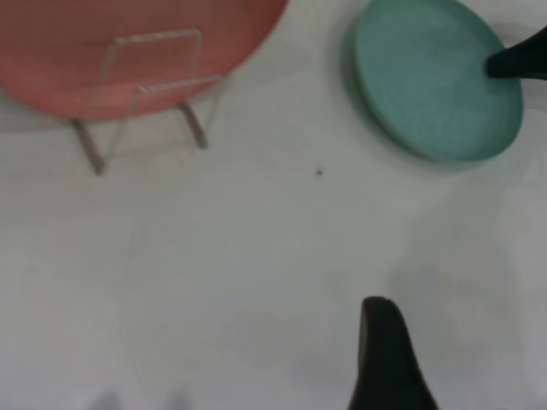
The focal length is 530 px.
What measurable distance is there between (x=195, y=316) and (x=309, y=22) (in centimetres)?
30.3

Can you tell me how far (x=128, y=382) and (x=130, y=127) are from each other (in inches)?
7.35

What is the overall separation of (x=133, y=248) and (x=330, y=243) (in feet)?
0.52

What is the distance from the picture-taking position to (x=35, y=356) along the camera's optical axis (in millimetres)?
333

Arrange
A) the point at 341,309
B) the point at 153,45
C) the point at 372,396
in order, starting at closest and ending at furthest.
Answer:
1. the point at 372,396
2. the point at 153,45
3. the point at 341,309

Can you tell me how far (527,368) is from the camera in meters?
0.47

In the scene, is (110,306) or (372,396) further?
(110,306)

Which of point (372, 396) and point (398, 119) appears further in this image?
point (398, 119)

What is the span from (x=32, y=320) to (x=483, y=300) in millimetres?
367

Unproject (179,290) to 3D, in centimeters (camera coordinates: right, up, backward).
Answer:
(-6.7, -6.1, -38.1)

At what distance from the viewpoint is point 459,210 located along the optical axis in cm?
50.8

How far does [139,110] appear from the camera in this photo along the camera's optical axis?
414 mm

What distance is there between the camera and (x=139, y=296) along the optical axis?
370mm

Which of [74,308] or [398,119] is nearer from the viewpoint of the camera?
[74,308]

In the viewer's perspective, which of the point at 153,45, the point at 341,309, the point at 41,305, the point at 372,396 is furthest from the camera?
the point at 341,309

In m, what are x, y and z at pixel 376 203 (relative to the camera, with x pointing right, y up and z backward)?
(0.092, 0.002, -0.474)

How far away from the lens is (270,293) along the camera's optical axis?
0.41m

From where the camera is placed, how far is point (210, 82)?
0.42 meters

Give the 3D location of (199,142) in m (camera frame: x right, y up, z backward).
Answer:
(-0.059, 0.050, -0.430)

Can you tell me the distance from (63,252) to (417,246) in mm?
290

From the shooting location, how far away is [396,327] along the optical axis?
0.11 meters

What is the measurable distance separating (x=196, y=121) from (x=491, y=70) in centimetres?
32.6

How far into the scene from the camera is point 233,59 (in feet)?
1.36
